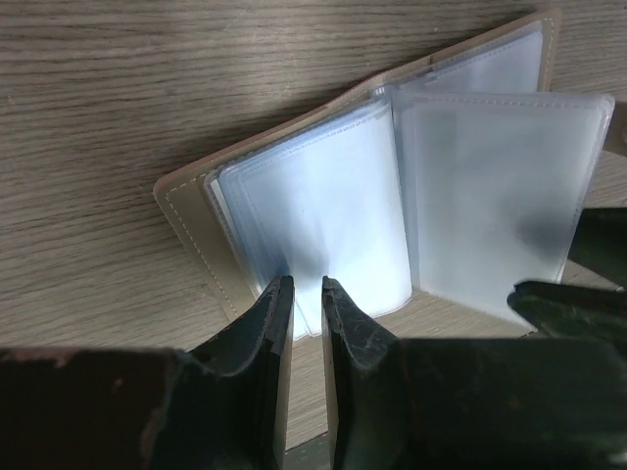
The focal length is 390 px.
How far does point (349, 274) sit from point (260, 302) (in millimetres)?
56

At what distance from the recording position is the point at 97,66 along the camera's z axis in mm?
93

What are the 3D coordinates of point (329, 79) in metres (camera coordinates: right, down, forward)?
(0.005, -0.050, 0.123)

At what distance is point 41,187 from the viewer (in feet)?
0.332

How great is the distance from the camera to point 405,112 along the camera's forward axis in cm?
13.0

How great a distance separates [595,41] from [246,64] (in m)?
0.161

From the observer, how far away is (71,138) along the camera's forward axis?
0.099m

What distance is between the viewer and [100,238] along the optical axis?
11.5 centimetres

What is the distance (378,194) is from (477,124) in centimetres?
4.1

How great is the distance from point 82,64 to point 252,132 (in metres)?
0.047

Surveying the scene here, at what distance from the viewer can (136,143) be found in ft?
0.349

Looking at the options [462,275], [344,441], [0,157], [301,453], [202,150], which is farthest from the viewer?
[301,453]

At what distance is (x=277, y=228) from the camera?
0.134 metres

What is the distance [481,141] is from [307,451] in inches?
8.54

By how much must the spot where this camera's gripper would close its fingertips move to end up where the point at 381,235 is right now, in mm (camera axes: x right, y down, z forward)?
(30, -19, 3)

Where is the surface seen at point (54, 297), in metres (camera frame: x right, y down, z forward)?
(-0.081, 0.019, 0.118)

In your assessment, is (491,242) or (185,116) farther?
(491,242)

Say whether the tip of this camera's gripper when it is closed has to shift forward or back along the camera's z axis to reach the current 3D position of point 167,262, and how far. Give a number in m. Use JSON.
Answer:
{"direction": "back", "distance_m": 0.020}

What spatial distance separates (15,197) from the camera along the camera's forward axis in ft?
0.327

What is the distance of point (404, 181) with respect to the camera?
0.148 meters

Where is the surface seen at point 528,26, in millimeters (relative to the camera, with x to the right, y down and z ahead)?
(80, -79, 143)

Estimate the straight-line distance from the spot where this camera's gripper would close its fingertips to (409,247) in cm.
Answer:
5.0

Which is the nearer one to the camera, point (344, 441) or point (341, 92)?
point (344, 441)

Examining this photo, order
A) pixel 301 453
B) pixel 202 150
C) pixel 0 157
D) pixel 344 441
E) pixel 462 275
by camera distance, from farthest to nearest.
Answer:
pixel 301 453
pixel 462 275
pixel 202 150
pixel 0 157
pixel 344 441

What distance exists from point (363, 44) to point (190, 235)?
0.273 feet

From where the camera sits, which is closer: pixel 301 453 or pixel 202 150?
pixel 202 150

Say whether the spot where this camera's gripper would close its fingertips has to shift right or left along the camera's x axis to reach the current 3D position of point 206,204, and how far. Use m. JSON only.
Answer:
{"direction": "left", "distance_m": 0.031}
